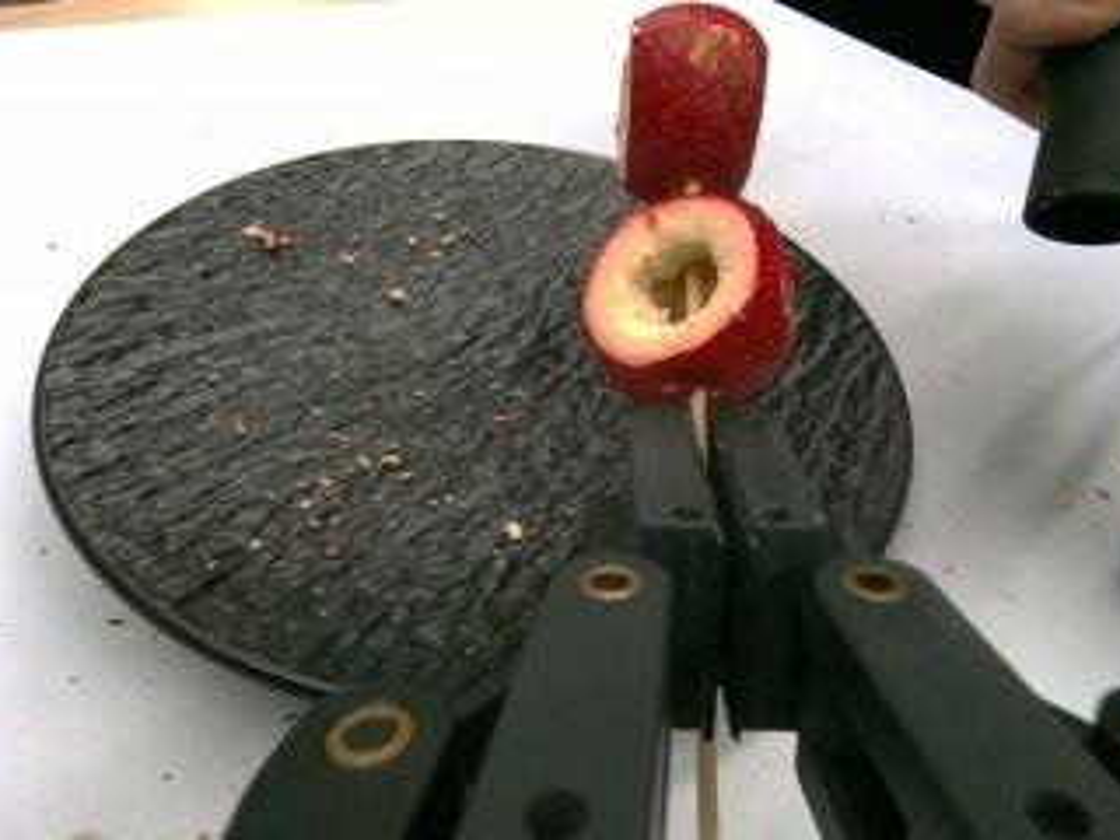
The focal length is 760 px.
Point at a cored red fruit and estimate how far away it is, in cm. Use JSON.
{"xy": [666, 351], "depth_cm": 9.7}
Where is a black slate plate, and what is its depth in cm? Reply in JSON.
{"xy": [306, 435], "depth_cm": 17.5}
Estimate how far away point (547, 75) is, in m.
0.379
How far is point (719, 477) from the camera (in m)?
0.089
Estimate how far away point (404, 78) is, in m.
0.351
